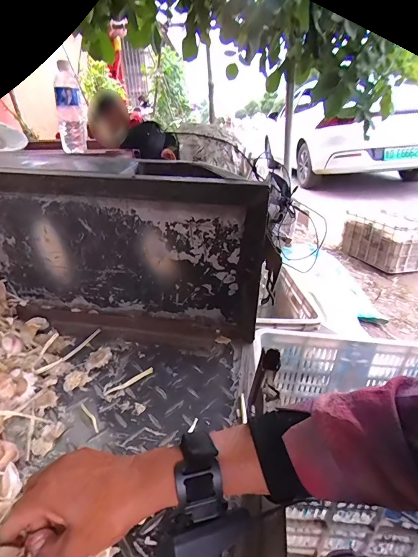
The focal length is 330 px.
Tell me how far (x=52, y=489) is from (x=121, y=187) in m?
0.322

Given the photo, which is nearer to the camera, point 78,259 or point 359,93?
point 78,259

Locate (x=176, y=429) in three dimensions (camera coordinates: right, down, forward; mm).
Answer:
(-38, 178, 393)

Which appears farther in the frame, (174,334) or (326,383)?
(326,383)

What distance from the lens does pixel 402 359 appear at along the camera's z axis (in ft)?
2.682

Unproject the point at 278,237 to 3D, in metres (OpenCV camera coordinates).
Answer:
(0.268, -0.160, 1.298)

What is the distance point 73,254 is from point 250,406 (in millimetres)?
317

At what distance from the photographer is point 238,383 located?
1.455ft

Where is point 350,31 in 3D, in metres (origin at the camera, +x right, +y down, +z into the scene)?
(0.720, -1.261, 1.711)

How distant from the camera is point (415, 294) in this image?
166.7 centimetres

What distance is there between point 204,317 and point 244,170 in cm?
74.3

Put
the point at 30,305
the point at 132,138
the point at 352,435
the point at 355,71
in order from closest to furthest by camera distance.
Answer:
the point at 352,435
the point at 30,305
the point at 132,138
the point at 355,71

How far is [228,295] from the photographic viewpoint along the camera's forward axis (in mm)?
478

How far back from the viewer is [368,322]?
4.396 ft

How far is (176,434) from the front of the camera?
15.27 inches

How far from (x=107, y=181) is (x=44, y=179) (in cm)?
8.7

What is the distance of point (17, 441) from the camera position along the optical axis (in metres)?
0.385

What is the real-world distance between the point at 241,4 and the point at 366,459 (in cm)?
227.3

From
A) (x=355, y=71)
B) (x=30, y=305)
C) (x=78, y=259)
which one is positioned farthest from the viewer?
(x=355, y=71)

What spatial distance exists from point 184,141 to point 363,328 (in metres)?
0.966

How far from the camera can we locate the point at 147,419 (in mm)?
405

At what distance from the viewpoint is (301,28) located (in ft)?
5.301

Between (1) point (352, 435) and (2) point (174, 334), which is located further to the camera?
(2) point (174, 334)
